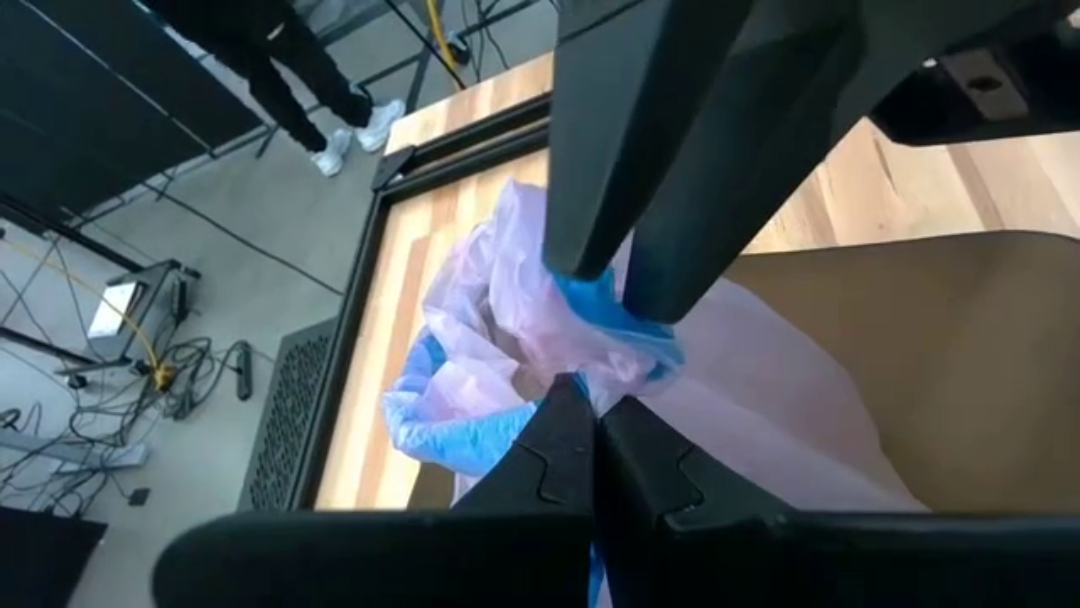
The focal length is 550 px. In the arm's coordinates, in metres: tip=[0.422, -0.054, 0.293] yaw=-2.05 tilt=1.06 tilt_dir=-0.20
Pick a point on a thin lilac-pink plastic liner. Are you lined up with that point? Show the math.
Thin lilac-pink plastic liner: at (505, 321)
Spot straight below the gripper: (783, 605)
Gap right in the image ≈ -0.017 m
Gap up in the image ≈ 0.020 m
Image right, in the arm's axes = (cos(yaw), sin(yaw)) = (cos(-2.05), sin(-2.05)) = (-0.461, -0.887)
Image up, in the arm's axes = (-sin(yaw), cos(yaw)) = (0.887, -0.461)
Move = gap right × image right + gap up × image up = -0.017 × (-0.461, -0.887) + 0.020 × (0.887, -0.461) = (0.026, 0.006) m
New position = tip + move = (0.422, -0.054) + (0.026, 0.006) = (0.448, -0.048) m
Distance to move = √(0.026² + 0.006²) = 0.027 m
Lined up (within 0.02 m)? 0.027 ≥ 0.02, so no
